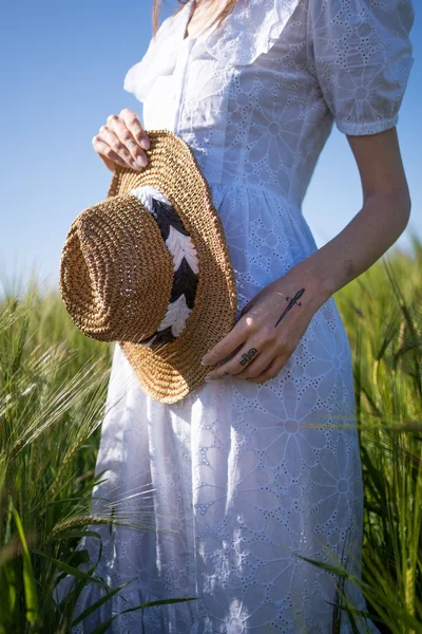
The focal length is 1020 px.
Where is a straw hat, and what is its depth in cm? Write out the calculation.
Position in the image: (154, 269)
Edges: (148, 132), (162, 401)
Span in the image = √((162 − 148)² + (401 − 132)²) = 269 px
Physical span ≈ 33.0 cm
Depth = focal length × physical span / span in the image = 1020 × 33.0 / 269 = 125.1 cm
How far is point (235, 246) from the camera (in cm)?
129.7
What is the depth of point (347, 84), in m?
1.278
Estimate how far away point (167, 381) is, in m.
1.340
